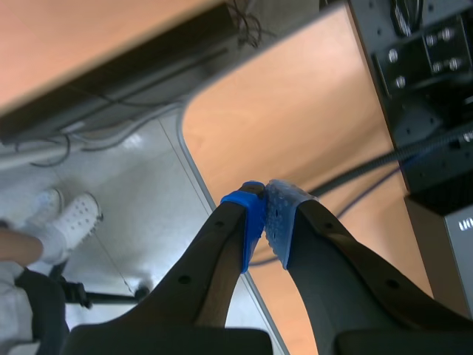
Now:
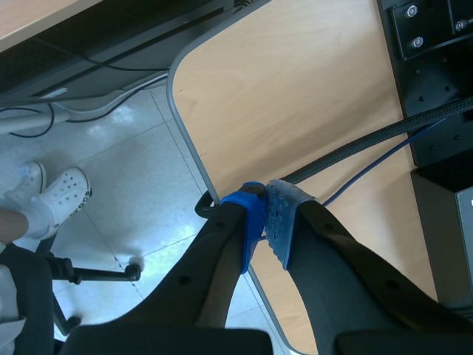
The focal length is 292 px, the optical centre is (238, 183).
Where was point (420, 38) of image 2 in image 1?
[403, 79]
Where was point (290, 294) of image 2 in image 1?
[295, 316]
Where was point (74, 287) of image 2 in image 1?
[85, 311]
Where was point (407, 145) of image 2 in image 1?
[399, 172]
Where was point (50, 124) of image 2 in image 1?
[66, 154]
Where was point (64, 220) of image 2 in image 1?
[76, 244]
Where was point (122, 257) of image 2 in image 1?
[131, 281]
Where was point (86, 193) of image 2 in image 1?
[97, 218]
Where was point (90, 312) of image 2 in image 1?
hidden
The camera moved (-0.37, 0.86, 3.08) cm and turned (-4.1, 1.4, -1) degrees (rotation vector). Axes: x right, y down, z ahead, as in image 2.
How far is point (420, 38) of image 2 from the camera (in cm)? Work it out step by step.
In image 1: (403, 79)
Lens distortion: small
Corrected for the turn = (403, 79) rotated by (4.1, -1.4, 1) degrees = (400, 59)
Shift in y = 59 - 38 = 21 px
Pixels from centre = 59 - 183 = -124 px
Depth = (focal length × move down - pixels from centre × move ahead) / shift = (292 × 0.86 - (-124) × 3.08) / 21 = (251.12 - (-381.92)) / 21 = 633.04 / 21 = 30.1 cm
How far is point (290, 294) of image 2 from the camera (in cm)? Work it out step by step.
In image 1: (295, 316)
Lens distortion: small
Corrected for the turn = (295, 316) rotated by (4.1, -1.4, 1) degrees = (284, 292)
Shift in x = 284 - 290 = -6 px, too small to triangulate
Estimated depth ≈ 40.7 cm
